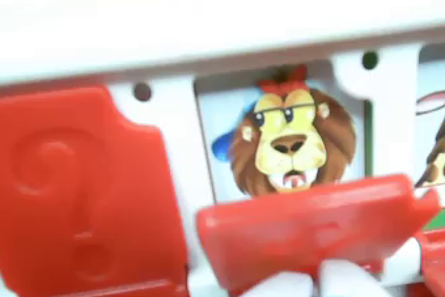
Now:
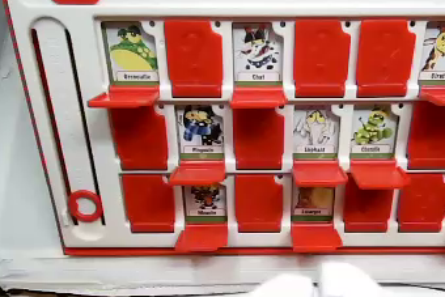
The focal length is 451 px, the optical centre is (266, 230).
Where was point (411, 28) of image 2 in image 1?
[364, 74]
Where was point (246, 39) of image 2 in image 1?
out of view
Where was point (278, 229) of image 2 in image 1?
out of view
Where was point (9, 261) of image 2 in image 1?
out of view
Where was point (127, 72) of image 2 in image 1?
out of view
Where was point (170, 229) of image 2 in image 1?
out of view
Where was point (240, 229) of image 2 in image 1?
out of view
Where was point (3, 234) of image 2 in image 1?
out of view
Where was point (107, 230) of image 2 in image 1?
out of view
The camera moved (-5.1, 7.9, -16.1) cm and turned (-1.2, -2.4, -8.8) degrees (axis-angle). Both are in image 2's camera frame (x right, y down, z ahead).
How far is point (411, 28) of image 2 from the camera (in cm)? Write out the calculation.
Same point in image 1: (364, 74)
Lens distortion: small
Without the rotation = (364, 74) rotated by (1.2, 2.4, 8.8) degrees = (409, 80)
Shift in y = 80 - 28 = 52 px
Pixels from centre = 80 - 230 = -150 px
Depth = (focal length × move down - pixels from centre × move ahead) / shift = (451 × 7.9 - (-150) × (-16.1)) / 52 = (3562.9 - 2415) / 52 = 1147.9 / 52 = 22.1 cm
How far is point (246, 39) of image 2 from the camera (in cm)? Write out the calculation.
Same point in image 1: out of view, so can't triangulate
Depth by eye ≈ 22.9 cm
